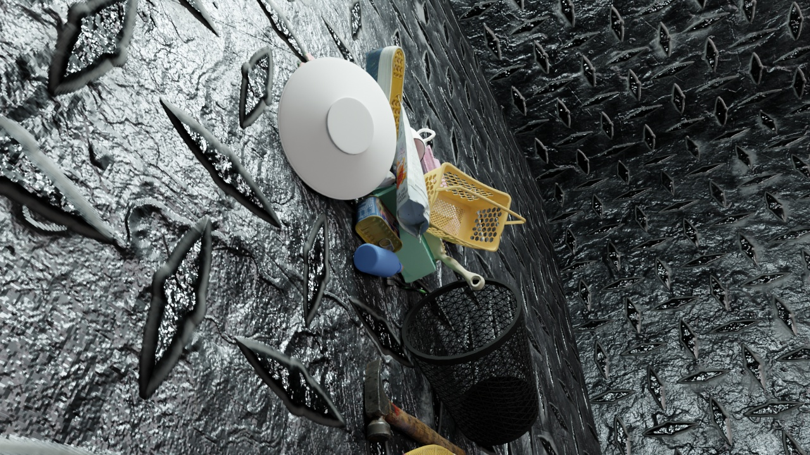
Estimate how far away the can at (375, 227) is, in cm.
102.9
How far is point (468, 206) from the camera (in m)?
1.065
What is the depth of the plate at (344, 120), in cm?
92.4
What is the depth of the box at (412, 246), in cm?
112.4
